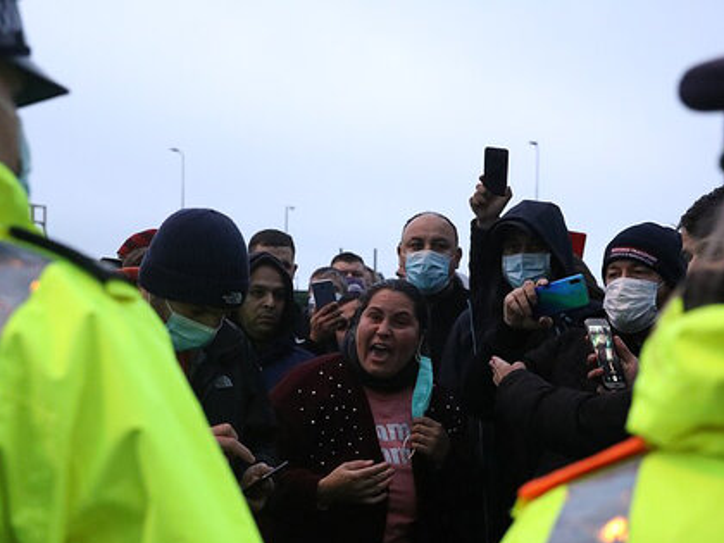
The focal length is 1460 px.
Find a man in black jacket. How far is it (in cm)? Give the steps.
Location: (205, 333)
Opposite edges: (178, 212), (261, 502)
Size in the image = √((261 - 178)² + (502 - 212)²) = 302 px
True size ≈ 64.9 cm
Distance from the camera = focal length · true size / size in the image = 1460 · 64.9 / 302 = 313.8 cm
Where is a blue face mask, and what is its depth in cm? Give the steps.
Location: (24, 159)
Opposite edges: (21, 123), (28, 193)
Size in the image = √((28 - 21)² + (193 - 123)²) = 70 px
True size ≈ 9.0 cm
Distance from the camera = focal length · true size / size in the image = 1460 · 9.0 / 70 = 187.7 cm
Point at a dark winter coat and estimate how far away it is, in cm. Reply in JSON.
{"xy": [497, 342], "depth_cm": 355.0}
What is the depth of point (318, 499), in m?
3.244
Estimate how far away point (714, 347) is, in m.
1.524
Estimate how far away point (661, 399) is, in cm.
154.9
